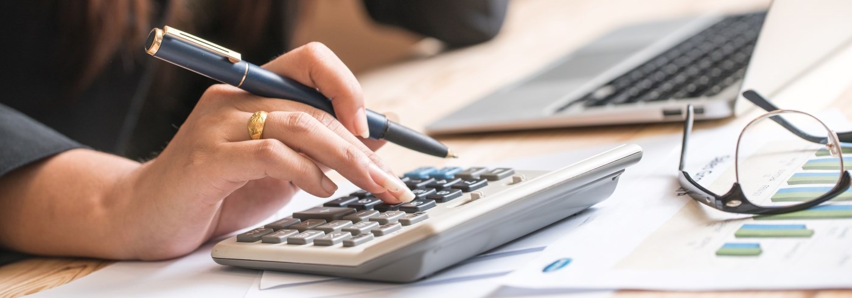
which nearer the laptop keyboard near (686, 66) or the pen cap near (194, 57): the pen cap
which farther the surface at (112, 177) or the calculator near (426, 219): the surface at (112, 177)
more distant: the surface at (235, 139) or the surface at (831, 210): the surface at (235, 139)
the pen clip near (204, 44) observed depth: 51.8 cm
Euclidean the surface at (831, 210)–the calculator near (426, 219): 16.3 cm
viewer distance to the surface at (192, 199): 53.0 cm
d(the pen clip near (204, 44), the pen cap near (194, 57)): 0.8 cm
